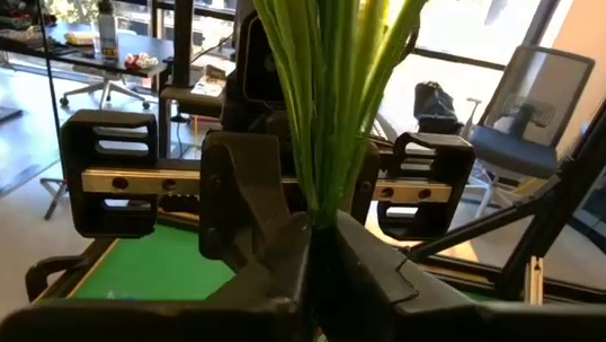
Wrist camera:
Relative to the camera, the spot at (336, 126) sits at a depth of 0.1 meters.
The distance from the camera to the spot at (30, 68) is 3.4 meters.
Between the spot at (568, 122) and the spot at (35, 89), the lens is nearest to the spot at (568, 122).
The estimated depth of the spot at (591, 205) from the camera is 2.9 meters.
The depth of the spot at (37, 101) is 3.0 meters.
